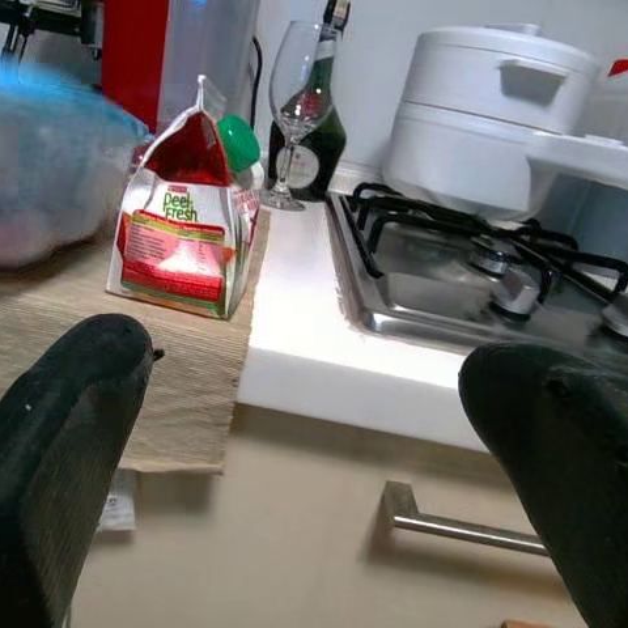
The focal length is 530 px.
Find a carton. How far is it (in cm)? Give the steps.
Position in the image: (183, 223)
Edge pixels: (170, 308), (212, 86)
Size in the image = √((212 − 170)² + (308 − 86)²) = 226 px
Real size ≈ 11.0 cm
Distance = focal length × real size / size in the image = 530 × 11.0 / 226 = 25.8 cm
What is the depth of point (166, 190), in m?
0.26
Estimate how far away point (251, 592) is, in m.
0.34
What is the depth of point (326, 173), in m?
0.67
